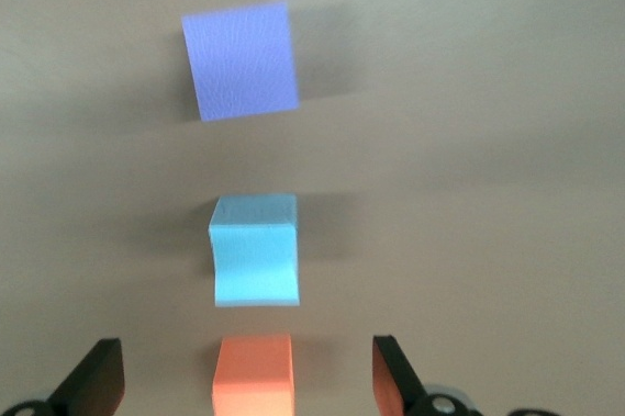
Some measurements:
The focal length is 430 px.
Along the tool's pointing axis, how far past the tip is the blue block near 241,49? About 93 millimetres along the axis.
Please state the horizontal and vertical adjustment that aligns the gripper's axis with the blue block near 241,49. Go 8 millimetres to the left and 129 millimetres up.
